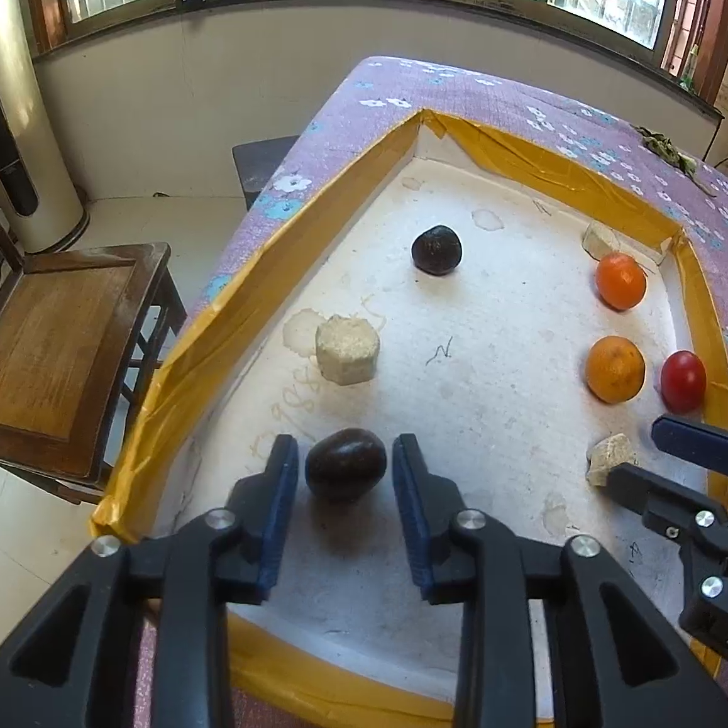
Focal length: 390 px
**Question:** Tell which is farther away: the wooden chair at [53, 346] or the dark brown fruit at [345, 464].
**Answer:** the wooden chair

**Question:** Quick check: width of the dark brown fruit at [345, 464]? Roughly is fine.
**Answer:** 3 centimetres

